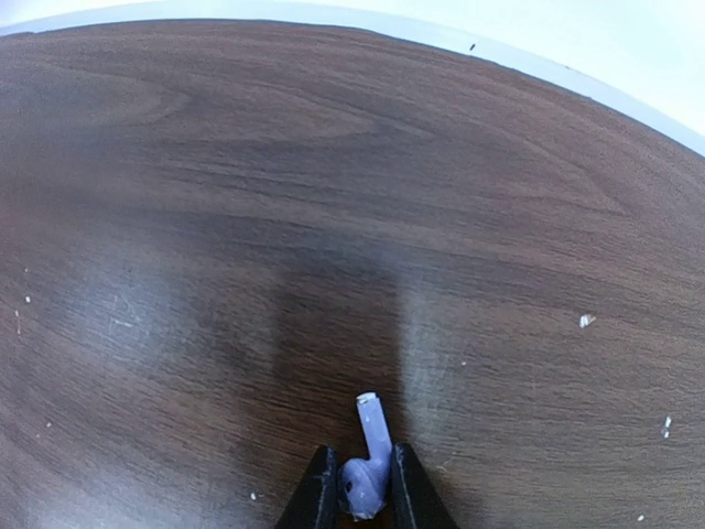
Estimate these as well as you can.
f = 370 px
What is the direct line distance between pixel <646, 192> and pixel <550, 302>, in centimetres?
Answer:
7.6 cm.
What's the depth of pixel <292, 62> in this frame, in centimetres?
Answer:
13.4 cm.
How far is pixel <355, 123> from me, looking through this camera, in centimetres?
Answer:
12.6 cm.
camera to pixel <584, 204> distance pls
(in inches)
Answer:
4.8 in.
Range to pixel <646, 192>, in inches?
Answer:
5.0 in.
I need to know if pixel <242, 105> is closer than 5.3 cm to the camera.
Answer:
No.
